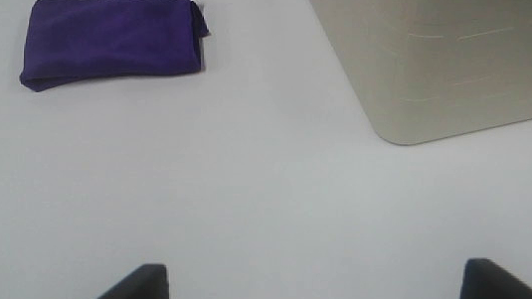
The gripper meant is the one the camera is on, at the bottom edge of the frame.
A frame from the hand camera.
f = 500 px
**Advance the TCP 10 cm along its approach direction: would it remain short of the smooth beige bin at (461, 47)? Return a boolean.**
True

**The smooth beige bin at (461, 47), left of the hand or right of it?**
Right.

